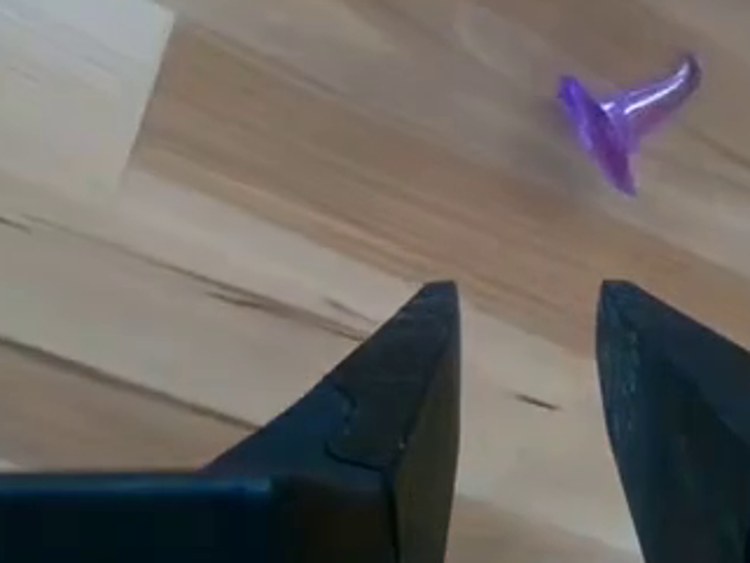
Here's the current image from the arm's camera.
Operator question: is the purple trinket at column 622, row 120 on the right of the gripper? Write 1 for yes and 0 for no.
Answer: 1
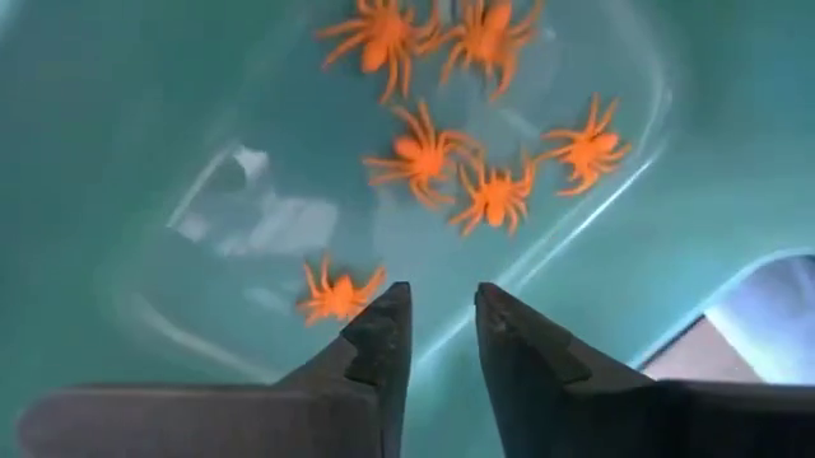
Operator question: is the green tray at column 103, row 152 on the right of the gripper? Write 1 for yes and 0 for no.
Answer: 0
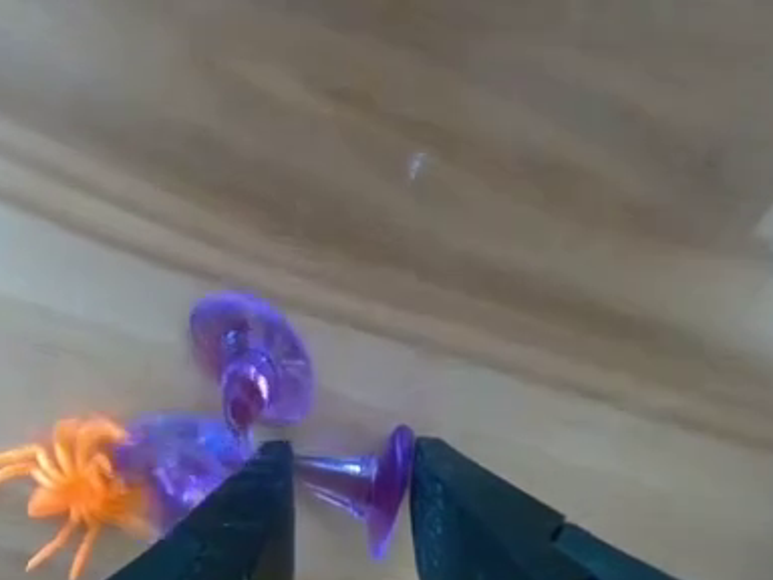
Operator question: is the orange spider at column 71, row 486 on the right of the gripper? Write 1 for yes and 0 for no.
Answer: 0
